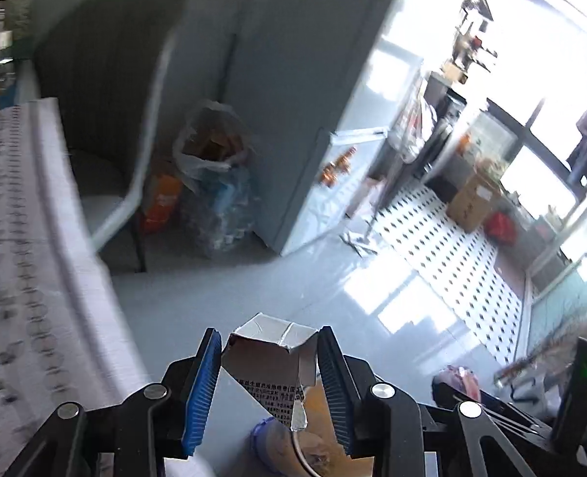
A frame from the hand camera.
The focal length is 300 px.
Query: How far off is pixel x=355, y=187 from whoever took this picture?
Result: 135.2 cm.
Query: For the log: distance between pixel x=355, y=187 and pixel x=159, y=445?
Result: 136.5 cm.
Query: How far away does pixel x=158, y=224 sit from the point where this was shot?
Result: 109.0 cm.
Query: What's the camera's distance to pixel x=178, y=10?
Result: 47.6 cm.
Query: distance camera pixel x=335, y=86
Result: 80.4 cm.
